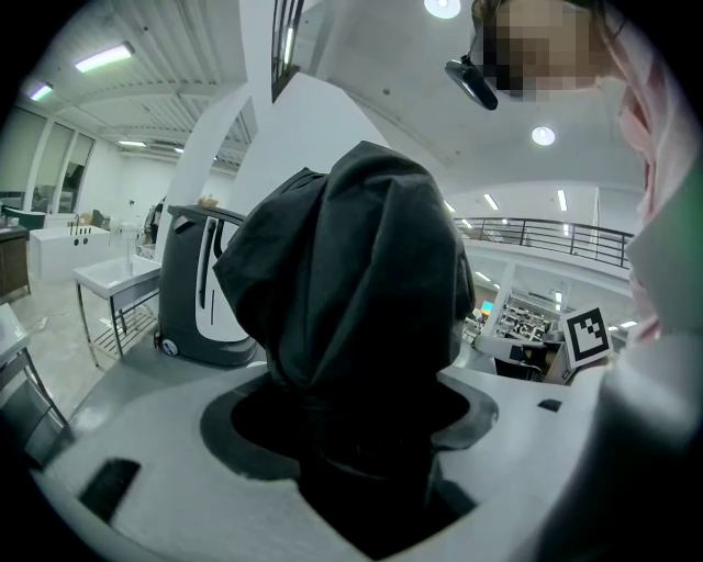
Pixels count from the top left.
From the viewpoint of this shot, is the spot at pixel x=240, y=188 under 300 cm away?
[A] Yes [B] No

[A]

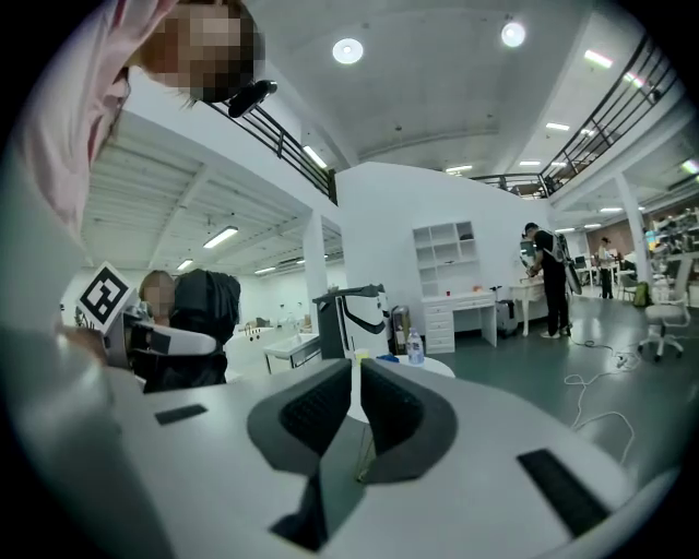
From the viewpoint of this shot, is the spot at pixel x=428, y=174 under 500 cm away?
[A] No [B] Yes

[B]

